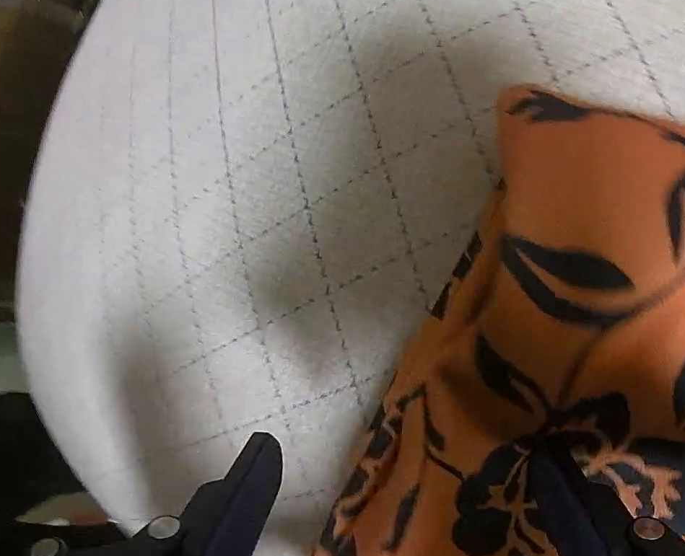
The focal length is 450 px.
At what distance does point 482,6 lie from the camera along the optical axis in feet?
0.484

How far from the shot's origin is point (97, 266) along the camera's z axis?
11.02 inches

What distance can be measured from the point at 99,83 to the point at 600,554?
0.402 m

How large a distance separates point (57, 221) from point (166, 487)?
0.769 ft

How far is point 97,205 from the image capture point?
0.282 metres

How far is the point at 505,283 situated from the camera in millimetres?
120

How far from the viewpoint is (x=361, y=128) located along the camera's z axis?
17.4 centimetres

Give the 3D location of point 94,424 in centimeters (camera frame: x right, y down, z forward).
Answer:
(-19.1, 10.5, 28.4)

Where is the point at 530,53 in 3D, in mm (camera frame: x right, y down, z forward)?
(66, -85, 138)

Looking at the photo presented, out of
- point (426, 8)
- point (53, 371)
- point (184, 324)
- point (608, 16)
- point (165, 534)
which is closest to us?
point (165, 534)

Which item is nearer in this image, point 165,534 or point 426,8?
point 165,534

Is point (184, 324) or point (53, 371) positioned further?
point (53, 371)

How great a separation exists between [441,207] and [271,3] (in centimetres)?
15.8

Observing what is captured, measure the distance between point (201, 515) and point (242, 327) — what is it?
0.436 feet

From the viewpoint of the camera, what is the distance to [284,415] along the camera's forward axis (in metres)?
0.197

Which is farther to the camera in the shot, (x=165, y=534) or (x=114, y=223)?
(x=114, y=223)

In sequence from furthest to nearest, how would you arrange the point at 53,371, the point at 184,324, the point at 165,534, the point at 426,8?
the point at 53,371
the point at 184,324
the point at 426,8
the point at 165,534

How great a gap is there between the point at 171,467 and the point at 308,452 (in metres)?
0.110

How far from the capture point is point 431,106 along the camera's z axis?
15.8 cm

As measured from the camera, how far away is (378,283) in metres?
0.171

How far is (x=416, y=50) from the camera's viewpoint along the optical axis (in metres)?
0.162

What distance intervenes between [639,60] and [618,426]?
0.125 meters

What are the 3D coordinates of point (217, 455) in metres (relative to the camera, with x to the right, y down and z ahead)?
(-0.070, 0.094, 0.221)
